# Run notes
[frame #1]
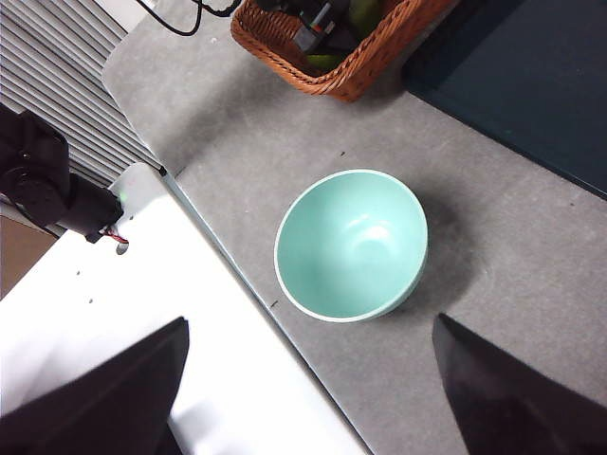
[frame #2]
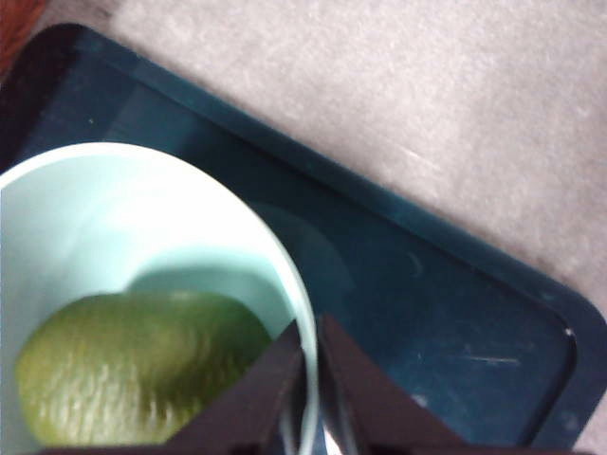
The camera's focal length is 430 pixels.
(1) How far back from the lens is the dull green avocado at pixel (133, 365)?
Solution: 11.9 cm
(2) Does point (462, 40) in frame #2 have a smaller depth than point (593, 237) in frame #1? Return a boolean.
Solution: true
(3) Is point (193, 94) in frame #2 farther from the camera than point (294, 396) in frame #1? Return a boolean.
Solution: false
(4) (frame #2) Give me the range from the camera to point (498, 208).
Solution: 16.3 cm
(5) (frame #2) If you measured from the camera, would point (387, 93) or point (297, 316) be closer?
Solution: point (297, 316)
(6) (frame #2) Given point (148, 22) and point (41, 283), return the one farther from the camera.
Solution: point (148, 22)
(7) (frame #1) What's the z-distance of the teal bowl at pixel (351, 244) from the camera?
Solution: 37.1 cm
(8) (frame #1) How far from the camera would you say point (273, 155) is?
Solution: 45.6 cm
